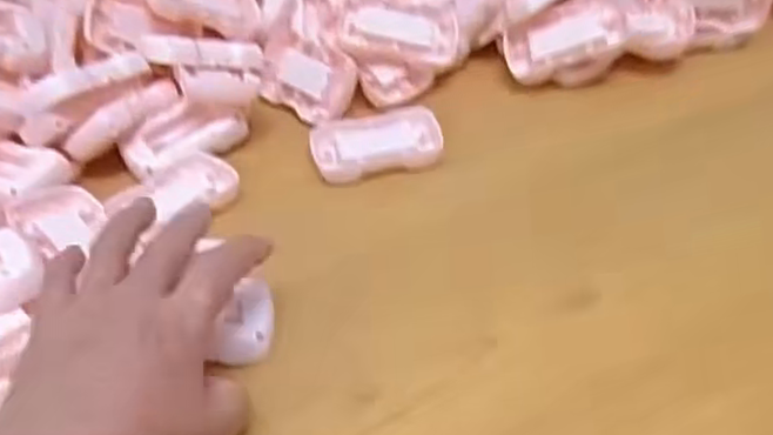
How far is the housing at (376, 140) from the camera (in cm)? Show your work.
Edges: (311, 157), (442, 132)
True span ≈ 9.3 cm
Span in the image = √((442 − 311)² + (157 − 132)²) = 133 px
Focal length ≈ 830 px
Depth = focal length × true span / span in the image = 830 × 9.3 / 133 = 58.0 cm
